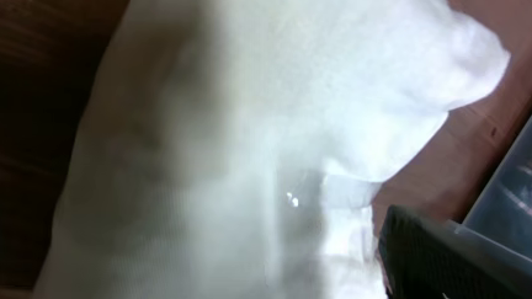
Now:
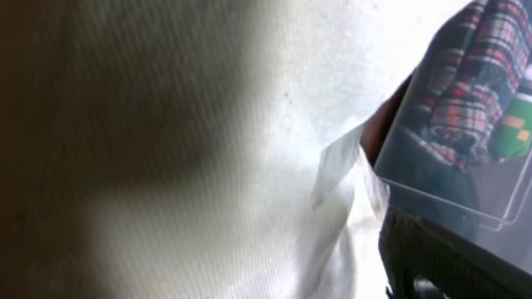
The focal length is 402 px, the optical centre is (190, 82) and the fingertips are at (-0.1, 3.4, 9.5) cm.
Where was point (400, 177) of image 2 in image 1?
[491, 233]
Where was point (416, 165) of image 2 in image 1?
[511, 223]
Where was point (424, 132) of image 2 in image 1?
[523, 194]
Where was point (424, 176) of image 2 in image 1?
[518, 235]
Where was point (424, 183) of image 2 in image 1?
[518, 243]
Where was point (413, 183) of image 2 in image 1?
[506, 241]
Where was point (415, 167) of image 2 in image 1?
[509, 225]
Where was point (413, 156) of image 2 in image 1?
[507, 215]
